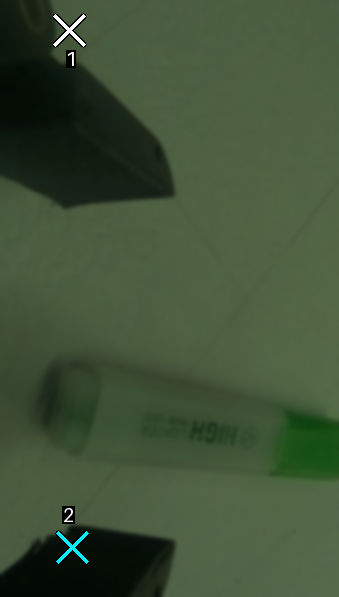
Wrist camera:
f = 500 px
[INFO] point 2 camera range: 9 centimetres
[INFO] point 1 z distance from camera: 14 centimetres
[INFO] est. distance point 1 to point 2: 13 centimetres
